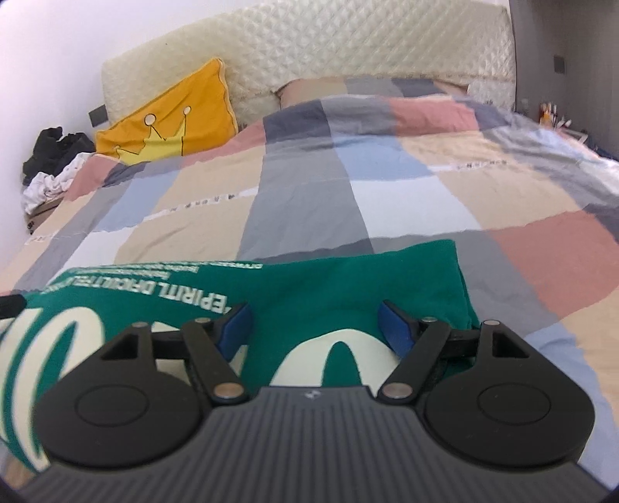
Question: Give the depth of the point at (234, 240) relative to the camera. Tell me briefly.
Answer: 36.1 centimetres or so.

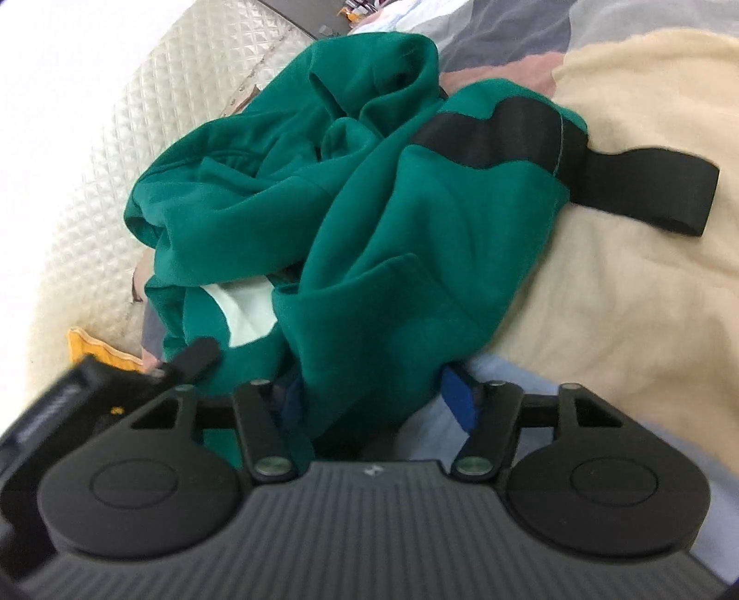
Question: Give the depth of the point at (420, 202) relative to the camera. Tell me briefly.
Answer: 13.5 centimetres or so.

